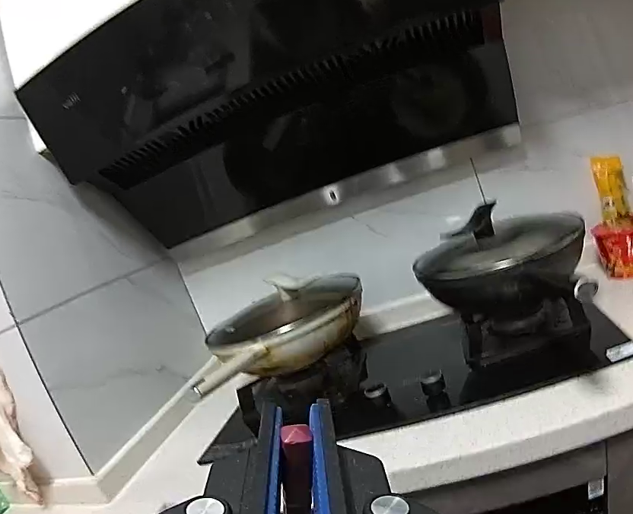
Q1. Which would the camera see as farther away: point (535, 20) or point (505, 409)?
A1. point (535, 20)

Q2. Point (122, 477) is how far from the camera in inches? Just the number.
A2. 29.7

Q3. closest to cam between point (4, 177) and point (459, 439)?
A3. point (459, 439)

Q4. need distance point (505, 409) to point (535, 20)
Use inches. Just the number.
A4. 34.7

Q5. Depth order question: does point (535, 283) come after point (631, 356) going away from the camera? Answer yes or no.
A5. yes

Q6. Please determine how far apart point (459, 439) and point (122, 477) are. Use inches. Just the number.
A6. 23.7

Q7. How far off is point (535, 283) from point (4, 177) in inches? Just the number.
A7. 36.9

